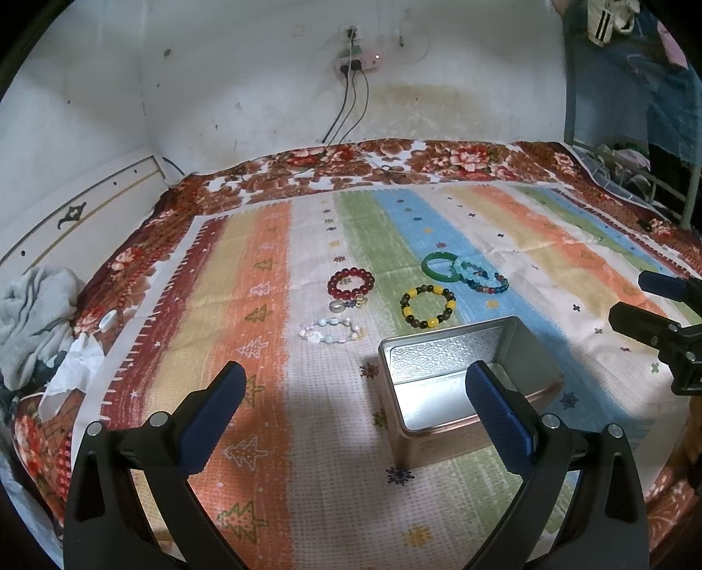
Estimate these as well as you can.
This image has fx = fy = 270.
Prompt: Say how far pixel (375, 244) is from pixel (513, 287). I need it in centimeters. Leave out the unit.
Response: 26.0

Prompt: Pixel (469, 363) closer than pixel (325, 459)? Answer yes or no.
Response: no

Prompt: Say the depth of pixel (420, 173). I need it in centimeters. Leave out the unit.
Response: 88.7

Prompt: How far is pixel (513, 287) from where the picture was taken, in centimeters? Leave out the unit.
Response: 37.0

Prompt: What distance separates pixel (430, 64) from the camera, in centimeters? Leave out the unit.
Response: 83.7

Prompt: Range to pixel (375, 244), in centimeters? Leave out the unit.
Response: 50.1

